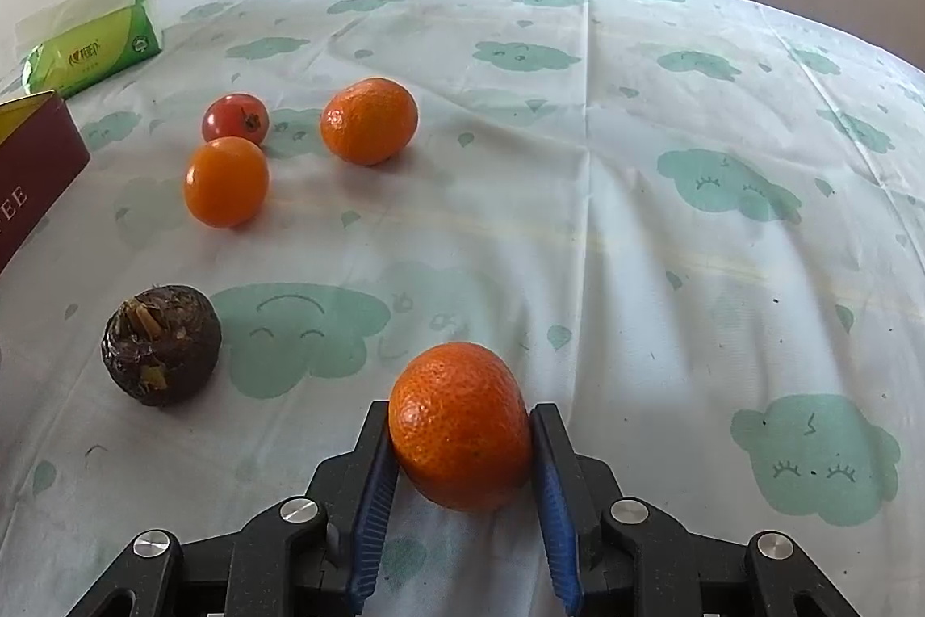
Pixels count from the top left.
So which is further, the red cherry tomato at (237, 114) or the orange at (457, 413)?
=> red cherry tomato
How wide is the orange at (457, 413) from the gripper's point of view? Answer in centimetres.
=> 2.9
